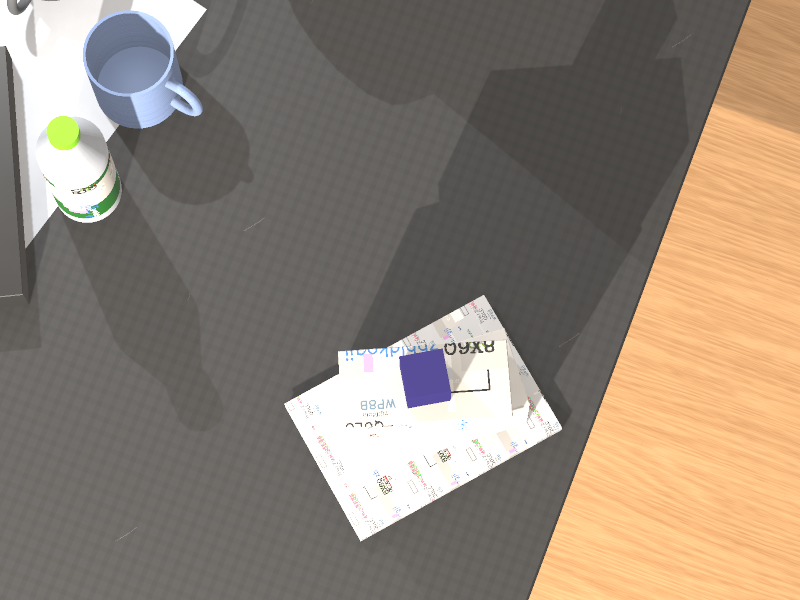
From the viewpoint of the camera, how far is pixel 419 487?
2.52 m

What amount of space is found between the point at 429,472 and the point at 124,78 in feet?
1.66

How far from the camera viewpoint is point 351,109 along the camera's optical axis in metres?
2.62

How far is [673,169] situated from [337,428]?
17.58 inches

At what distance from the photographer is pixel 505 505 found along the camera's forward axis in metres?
2.52

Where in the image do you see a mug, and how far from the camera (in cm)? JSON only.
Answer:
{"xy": [136, 70], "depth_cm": 263.3}

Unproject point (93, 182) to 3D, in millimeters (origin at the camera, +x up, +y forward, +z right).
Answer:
(112, 2490, -292)

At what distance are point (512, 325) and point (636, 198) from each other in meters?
0.18

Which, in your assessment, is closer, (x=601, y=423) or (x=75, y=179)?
(x=75, y=179)

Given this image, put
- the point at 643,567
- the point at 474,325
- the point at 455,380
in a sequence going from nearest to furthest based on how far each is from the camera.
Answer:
the point at 455,380 < the point at 474,325 < the point at 643,567

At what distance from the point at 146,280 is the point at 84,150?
7.23 inches

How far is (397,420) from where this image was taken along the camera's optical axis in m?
2.39

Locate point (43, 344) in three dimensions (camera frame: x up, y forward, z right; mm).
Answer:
(-44, 2567, -350)

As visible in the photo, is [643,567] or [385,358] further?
[643,567]

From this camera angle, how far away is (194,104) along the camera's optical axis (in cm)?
255.4

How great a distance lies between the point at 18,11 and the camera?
102.79 inches

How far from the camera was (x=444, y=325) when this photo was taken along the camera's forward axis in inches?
100.65

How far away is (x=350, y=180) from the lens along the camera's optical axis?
2.61 metres

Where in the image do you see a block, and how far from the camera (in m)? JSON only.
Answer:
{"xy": [425, 378], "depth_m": 2.359}
